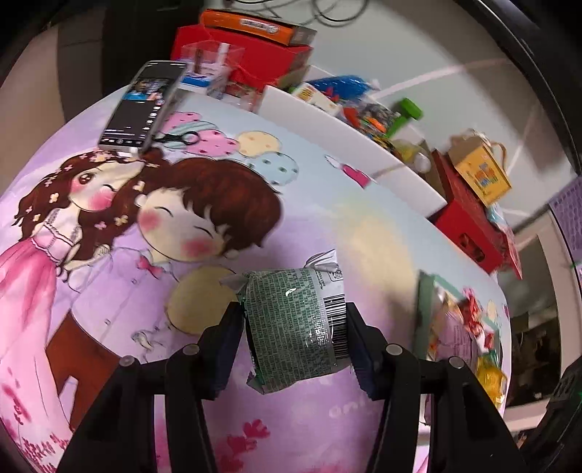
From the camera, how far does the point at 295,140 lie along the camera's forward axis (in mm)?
308

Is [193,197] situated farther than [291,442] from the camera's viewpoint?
Yes

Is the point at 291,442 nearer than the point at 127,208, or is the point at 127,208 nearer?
the point at 291,442

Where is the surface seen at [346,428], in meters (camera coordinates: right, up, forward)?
(0.054, -0.171, 0.160)

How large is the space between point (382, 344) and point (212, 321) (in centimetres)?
13.5

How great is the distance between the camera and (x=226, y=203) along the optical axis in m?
0.216

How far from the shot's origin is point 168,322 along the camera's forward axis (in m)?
0.151

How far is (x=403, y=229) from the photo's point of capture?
32.1cm

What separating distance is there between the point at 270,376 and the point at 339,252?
0.583 feet

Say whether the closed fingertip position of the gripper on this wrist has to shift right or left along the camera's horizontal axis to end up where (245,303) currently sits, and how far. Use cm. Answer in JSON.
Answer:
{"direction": "left", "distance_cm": 2.0}

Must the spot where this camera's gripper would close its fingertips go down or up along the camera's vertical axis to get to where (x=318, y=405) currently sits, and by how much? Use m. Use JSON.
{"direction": "down", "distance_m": 0.104}

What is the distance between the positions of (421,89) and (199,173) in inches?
24.62

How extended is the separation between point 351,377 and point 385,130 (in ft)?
1.835

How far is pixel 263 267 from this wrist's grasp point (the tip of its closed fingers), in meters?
0.079

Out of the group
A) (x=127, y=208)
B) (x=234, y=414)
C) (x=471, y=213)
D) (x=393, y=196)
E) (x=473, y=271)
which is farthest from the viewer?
(x=471, y=213)

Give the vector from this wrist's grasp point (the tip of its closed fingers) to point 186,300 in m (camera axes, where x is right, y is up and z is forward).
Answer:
(-0.083, -0.006, 0.032)

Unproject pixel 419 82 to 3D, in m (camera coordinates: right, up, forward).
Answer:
(0.356, 0.464, 0.406)

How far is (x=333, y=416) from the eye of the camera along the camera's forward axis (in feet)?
0.534

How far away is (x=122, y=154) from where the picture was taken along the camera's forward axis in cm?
19.1

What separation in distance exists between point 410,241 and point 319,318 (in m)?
0.285

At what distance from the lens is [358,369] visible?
7.6cm

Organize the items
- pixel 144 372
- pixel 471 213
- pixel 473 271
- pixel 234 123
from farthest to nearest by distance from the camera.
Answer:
1. pixel 471 213
2. pixel 473 271
3. pixel 234 123
4. pixel 144 372

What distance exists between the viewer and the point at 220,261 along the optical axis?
18.8 cm

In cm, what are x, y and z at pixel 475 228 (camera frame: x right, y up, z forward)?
(46.9, 5.5, 42.0)

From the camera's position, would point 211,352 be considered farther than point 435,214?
No

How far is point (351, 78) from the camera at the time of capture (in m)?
0.424

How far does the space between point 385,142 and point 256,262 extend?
0.481m
